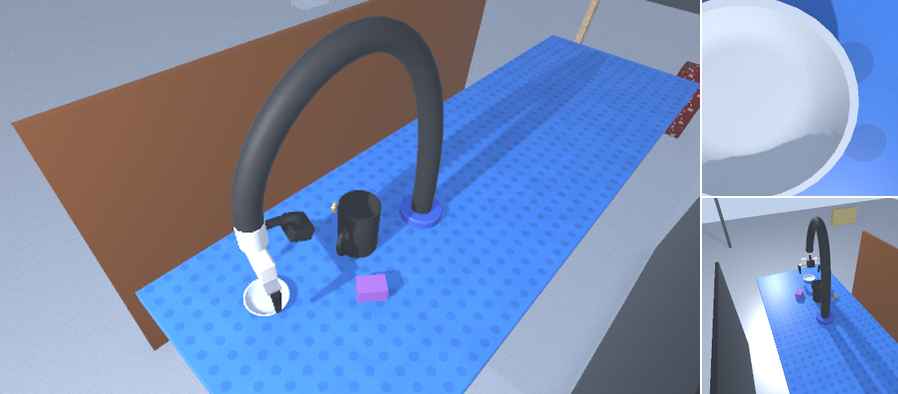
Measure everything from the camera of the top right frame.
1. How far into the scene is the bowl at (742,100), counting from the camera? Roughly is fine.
Roughly 0.15m.
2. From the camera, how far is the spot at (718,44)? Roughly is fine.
0.14m.
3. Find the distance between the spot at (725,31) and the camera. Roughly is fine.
About 0.14m from the camera.
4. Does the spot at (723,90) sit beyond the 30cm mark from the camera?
no
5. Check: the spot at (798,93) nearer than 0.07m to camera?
no
